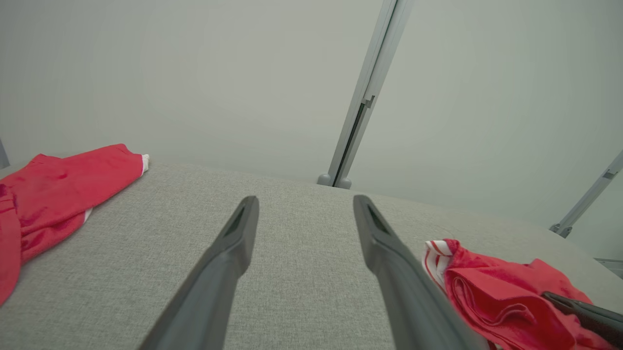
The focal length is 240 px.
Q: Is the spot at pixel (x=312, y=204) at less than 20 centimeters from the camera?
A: no
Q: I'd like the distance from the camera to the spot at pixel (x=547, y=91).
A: ~68 centimeters
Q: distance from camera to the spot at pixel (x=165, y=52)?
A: ~55 centimeters
